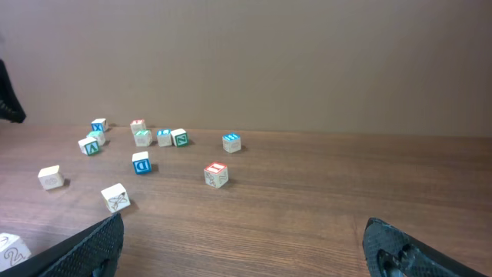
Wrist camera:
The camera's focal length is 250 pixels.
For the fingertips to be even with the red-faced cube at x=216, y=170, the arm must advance 28.6 cm.
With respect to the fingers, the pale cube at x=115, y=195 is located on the left.
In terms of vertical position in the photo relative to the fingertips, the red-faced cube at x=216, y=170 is further up.
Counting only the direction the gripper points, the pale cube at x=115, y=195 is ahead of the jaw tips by 23.2 cm.
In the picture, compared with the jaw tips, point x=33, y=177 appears higher.
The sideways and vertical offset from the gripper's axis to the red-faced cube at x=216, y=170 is 4.8 cm left and 15.3 cm down.
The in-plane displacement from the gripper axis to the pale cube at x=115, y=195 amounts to 19.5 cm left and 16.4 cm down.
